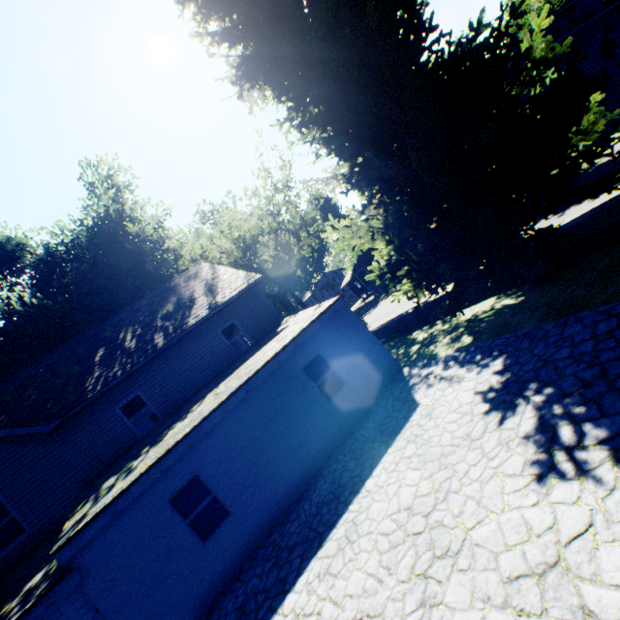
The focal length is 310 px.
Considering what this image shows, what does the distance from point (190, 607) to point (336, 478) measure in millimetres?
4470

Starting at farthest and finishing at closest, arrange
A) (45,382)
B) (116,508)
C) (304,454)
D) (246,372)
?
(45,382) > (246,372) > (304,454) > (116,508)

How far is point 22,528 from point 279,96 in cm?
1682

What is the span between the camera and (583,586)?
2834mm

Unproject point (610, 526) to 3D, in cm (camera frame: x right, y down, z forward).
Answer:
(296, 213, 305)

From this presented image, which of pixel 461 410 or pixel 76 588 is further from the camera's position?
pixel 76 588

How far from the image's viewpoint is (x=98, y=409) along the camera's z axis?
39.7ft

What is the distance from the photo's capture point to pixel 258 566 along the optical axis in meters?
7.29

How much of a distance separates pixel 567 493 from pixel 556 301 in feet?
16.8

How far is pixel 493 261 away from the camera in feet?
24.1

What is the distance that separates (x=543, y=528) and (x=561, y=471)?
2.55ft

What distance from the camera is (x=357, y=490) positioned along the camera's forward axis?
6.82m

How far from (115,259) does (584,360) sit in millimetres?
26836

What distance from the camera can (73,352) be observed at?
15719 mm

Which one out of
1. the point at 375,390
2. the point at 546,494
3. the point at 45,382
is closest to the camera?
the point at 546,494

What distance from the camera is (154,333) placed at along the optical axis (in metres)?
14.6

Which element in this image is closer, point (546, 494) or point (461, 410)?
point (546, 494)

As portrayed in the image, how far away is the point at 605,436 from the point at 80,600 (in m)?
15.2

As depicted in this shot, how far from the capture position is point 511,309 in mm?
8609

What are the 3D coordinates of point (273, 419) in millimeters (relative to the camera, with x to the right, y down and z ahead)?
(-1100, 3331, 9391)

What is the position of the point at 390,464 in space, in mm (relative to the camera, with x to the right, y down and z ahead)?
(1752, 3347, 6715)

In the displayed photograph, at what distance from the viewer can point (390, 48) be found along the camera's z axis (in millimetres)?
7457

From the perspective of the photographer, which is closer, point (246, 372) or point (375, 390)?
point (246, 372)
